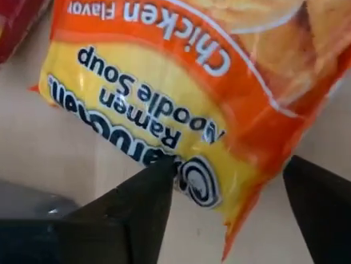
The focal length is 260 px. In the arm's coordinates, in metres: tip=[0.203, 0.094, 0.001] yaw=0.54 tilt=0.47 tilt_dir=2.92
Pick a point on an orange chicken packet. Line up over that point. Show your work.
Orange chicken packet: pixel (209, 80)
Spot straight below the gripper: (227, 165)
Gap right in the image ≈ 0.000 m
Gap up in the image ≈ 0.033 m
Image right, in the arm's axes = (cos(yaw), sin(yaw)) = (cos(0.54), sin(0.54)) = (0.858, 0.514)
Image up, in the arm's axes = (-sin(yaw), cos(yaw)) = (-0.514, 0.858)
Move = gap right × image right + gap up × image up = 0.000 × (0.858, 0.514) + 0.033 × (-0.514, 0.858) = (-0.017, 0.028) m
Target = tip + move = (0.203, 0.094) + (-0.017, 0.028) = (0.186, 0.122) m
Length of the move = √((-0.017)² + 0.028²) = 0.033 m
Lined up before moving (within 0.02 m)? 0.033 ≥ 0.02, so no
